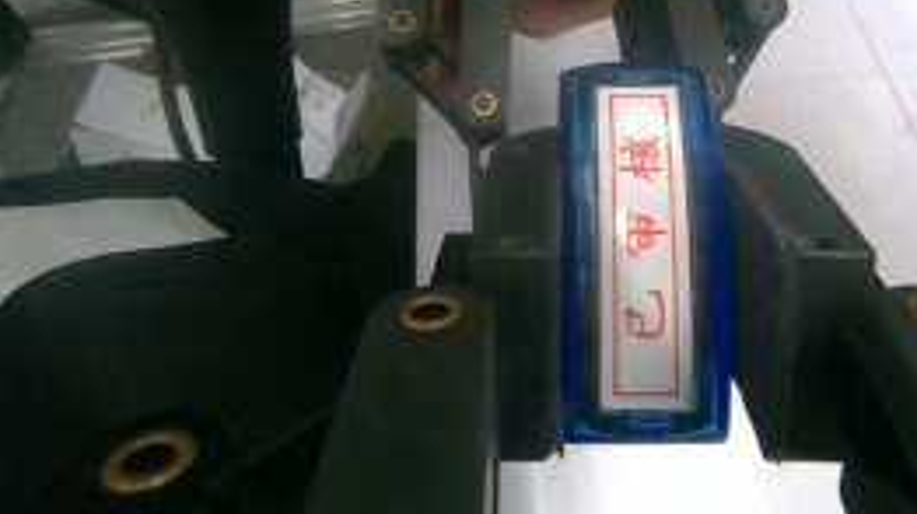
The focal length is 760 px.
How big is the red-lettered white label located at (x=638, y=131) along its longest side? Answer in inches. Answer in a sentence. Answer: The estimated length of the red-lettered white label located at (x=638, y=131) is 1.6 in.
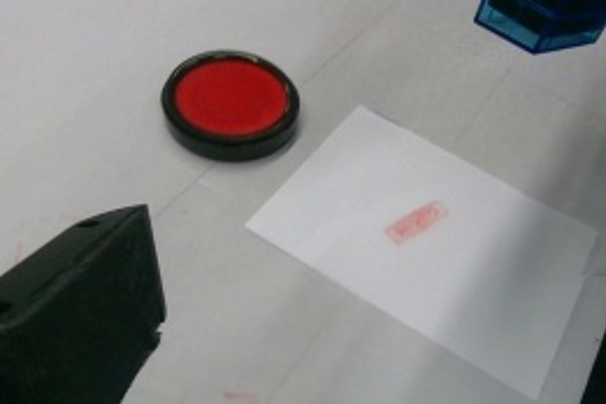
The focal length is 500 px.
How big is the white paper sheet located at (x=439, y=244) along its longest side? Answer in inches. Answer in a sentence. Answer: The estimated length of the white paper sheet located at (x=439, y=244) is 5.8 in.
